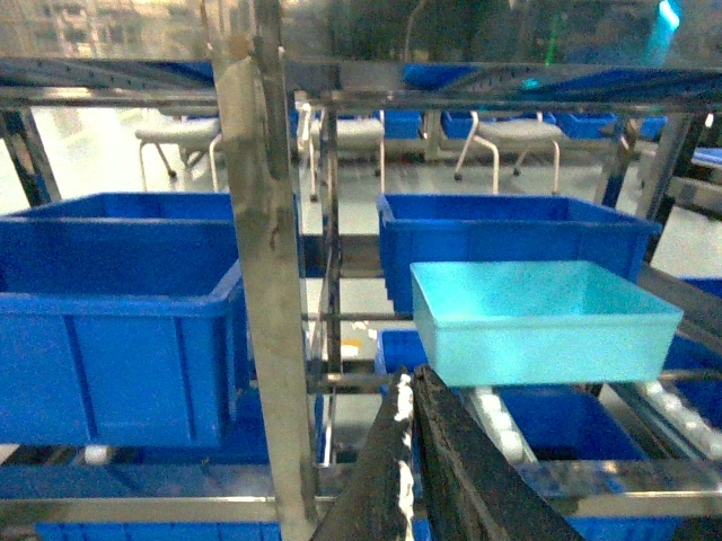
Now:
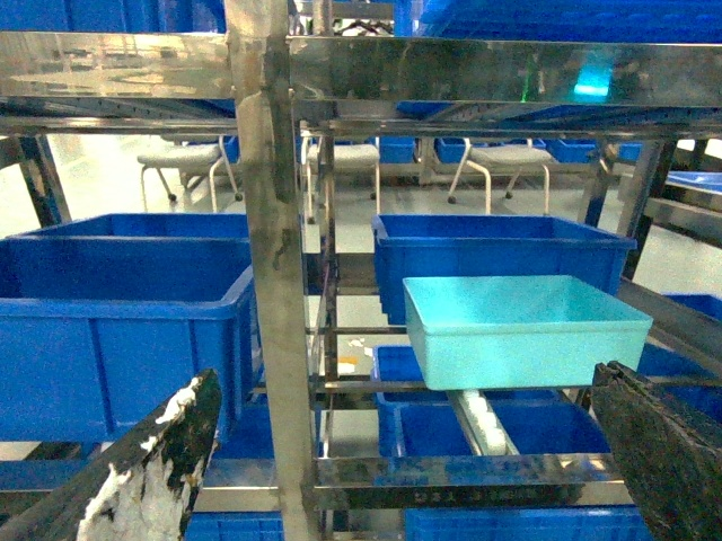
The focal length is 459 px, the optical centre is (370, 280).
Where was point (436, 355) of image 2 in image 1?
[446, 350]
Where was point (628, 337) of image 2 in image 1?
[654, 332]
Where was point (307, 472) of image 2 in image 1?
[307, 479]
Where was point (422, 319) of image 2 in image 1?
[431, 310]
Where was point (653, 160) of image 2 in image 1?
[680, 137]
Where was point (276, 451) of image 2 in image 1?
[273, 461]
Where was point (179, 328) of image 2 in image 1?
[165, 327]
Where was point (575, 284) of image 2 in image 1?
[594, 271]
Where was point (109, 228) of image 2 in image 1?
[100, 209]
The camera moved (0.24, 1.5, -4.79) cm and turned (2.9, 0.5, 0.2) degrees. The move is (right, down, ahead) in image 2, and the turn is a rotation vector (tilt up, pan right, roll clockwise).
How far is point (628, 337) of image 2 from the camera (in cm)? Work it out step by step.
Same point in image 1: (654, 332)
Lens distortion: small
Corrected for the turn = (654, 332) rotated by (-2.9, -0.5, -0.2) degrees = (651, 354)
Shift in x = 651 - 628 = 23 px
Pixels from centre = 651 - 370 = 281 px
Depth = (focal length * move right - pixels from centre * move ahead) / shift = (459 * 0.24 - 281 * (-4.79)) / 23 = (110.16 - (-1345.99)) / 23 = 1456.15 / 23 = 63.3 cm
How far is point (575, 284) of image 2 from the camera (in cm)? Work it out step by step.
Same point in image 1: (594, 271)
Lens distortion: small
Corrected for the turn = (594, 271) rotated by (-2.9, -0.5, -0.2) degrees = (589, 293)
Shift in x = 589 - 575 = 14 px
Pixels from centre = 589 - 370 = 219 px
Depth = (focal length * move right - pixels from centre * move ahead) / shift = (459 * 0.24 - 219 * (-4.79)) / 14 = (110.16 - (-1049.01)) / 14 = 1159.17 / 14 = 82.8 cm
